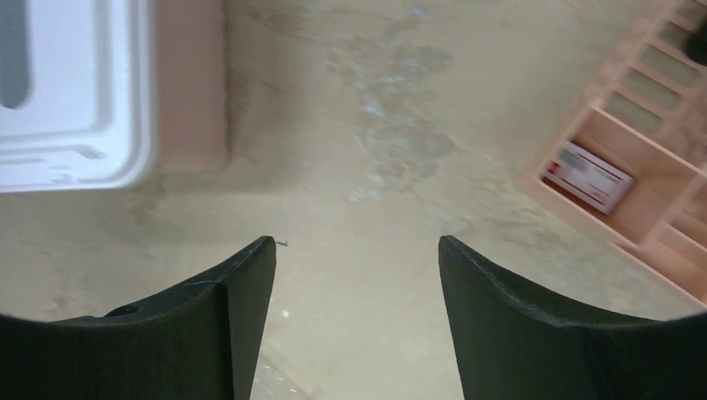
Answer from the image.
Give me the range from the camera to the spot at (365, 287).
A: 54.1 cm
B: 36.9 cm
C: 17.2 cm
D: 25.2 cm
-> B
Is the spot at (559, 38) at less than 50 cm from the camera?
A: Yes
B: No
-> A
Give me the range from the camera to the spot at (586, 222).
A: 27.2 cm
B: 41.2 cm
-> A
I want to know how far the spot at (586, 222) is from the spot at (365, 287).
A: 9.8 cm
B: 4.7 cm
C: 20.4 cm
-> C
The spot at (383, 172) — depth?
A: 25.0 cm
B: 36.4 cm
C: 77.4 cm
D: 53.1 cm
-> B
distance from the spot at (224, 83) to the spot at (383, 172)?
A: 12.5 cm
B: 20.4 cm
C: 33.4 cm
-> B
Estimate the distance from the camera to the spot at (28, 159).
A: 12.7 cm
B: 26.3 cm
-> B
